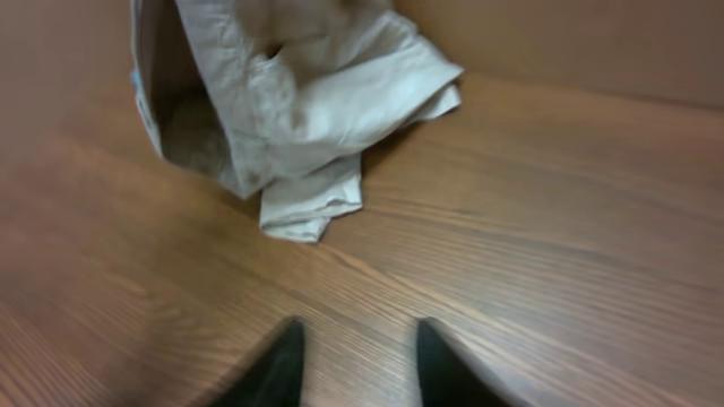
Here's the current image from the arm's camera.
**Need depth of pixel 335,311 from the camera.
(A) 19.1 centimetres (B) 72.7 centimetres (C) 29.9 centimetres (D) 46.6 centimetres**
(D)

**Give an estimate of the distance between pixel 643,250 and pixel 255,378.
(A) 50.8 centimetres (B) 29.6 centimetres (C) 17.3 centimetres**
(A)

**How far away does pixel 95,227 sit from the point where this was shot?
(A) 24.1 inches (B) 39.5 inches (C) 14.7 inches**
(A)

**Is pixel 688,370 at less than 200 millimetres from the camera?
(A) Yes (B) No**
(B)

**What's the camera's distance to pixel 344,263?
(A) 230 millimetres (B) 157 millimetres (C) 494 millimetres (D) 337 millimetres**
(C)

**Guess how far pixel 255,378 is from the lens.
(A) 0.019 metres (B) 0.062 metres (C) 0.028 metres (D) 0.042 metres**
(B)

